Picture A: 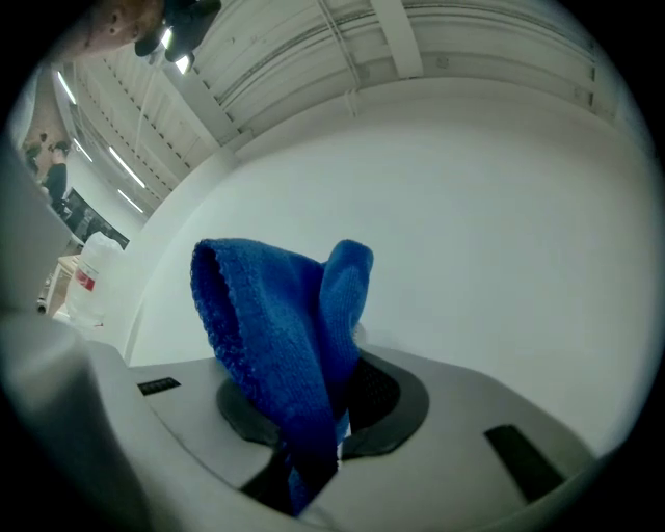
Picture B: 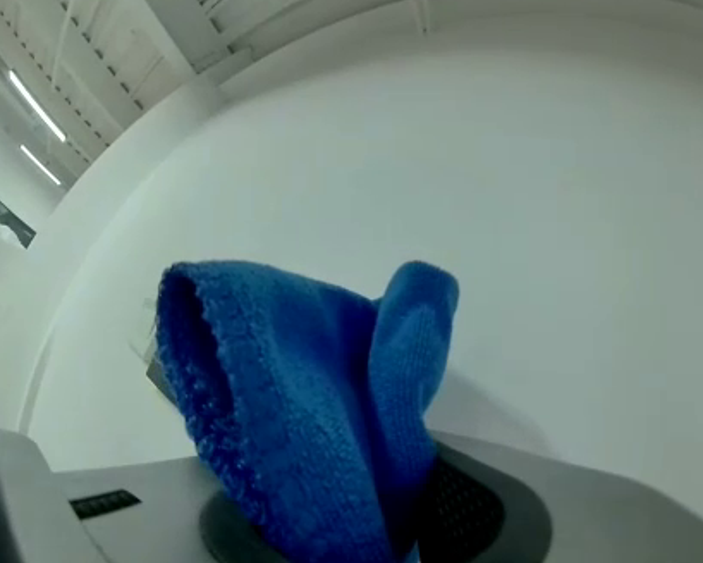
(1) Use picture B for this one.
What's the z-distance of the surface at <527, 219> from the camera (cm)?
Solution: about 13.1 cm
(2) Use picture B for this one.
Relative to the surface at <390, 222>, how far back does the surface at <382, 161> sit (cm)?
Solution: about 6.4 cm
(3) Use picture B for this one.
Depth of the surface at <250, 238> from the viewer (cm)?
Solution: about 27.2 cm
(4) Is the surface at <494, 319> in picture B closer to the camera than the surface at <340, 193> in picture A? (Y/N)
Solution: Y
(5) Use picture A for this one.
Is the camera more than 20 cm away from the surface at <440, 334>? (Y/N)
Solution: N
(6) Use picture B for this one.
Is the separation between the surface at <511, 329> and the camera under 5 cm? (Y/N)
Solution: N
